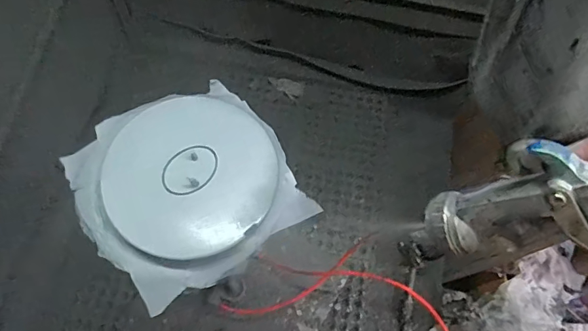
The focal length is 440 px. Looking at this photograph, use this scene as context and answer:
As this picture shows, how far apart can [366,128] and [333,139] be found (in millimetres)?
123

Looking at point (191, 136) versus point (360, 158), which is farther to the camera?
point (360, 158)

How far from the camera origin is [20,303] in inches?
49.96

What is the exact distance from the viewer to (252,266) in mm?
1344

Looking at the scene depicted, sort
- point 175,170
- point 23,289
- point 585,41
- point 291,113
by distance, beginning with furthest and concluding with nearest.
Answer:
point 291,113 → point 23,289 → point 175,170 → point 585,41

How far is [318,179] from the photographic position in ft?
4.88

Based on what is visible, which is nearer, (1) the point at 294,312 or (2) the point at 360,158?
(1) the point at 294,312

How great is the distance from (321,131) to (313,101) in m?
0.12

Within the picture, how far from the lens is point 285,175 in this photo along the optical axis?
0.48 meters

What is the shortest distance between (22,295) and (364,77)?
4.218 feet

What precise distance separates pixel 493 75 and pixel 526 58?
0.064ft

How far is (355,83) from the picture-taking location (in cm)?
160.5

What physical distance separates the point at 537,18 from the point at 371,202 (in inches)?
52.81

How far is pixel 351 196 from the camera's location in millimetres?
1492

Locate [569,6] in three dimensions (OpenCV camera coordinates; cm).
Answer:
(10.0, -5.8, 16.1)

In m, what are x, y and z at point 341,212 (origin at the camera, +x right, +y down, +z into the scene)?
(0.157, 0.155, 1.480)

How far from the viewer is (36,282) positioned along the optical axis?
1.29m

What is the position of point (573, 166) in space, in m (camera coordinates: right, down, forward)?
(0.110, 0.000, 0.176)

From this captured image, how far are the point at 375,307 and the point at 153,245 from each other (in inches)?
43.23

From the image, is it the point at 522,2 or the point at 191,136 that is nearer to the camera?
the point at 522,2

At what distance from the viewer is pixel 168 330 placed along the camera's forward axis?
1297mm

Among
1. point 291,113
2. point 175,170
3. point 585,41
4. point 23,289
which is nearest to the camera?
point 585,41

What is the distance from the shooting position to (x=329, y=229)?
1.47 meters
